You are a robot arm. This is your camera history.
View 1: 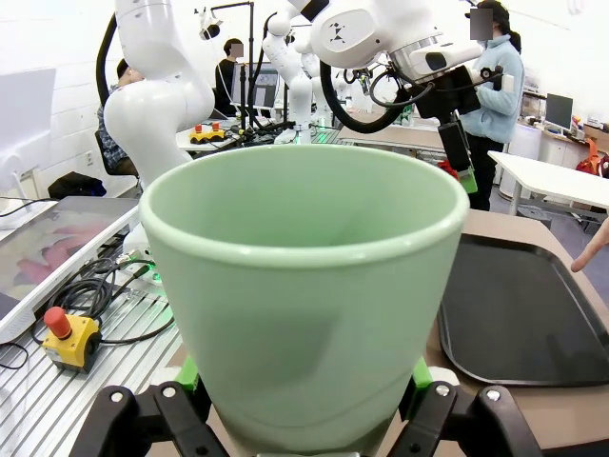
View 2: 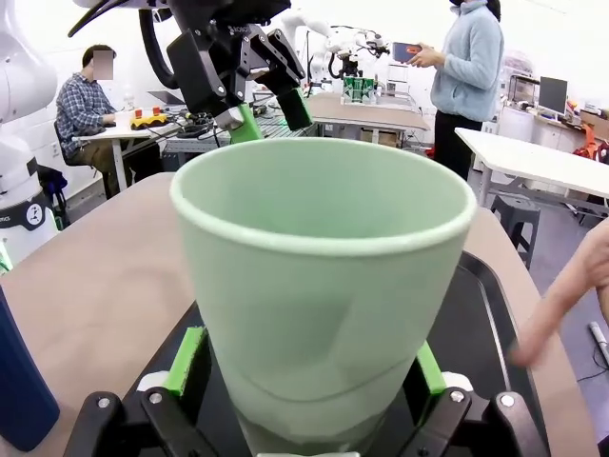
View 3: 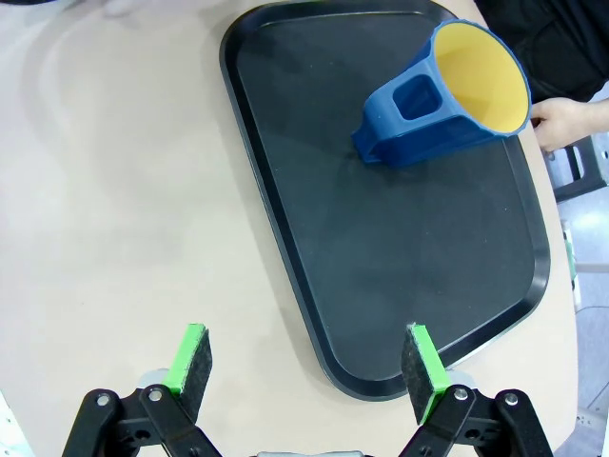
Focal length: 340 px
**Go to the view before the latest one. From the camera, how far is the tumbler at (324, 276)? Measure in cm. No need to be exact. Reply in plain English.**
Looks like 6 centimeters.

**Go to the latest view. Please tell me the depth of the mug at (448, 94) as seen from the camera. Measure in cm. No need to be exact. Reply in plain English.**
15 centimeters or so.

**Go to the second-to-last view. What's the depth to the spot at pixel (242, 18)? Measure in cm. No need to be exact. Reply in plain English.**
Close to 23 centimeters.

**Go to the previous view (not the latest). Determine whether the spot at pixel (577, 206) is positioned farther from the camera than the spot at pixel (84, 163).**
yes

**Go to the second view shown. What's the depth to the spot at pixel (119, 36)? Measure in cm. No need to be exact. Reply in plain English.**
Looks like 277 centimeters.

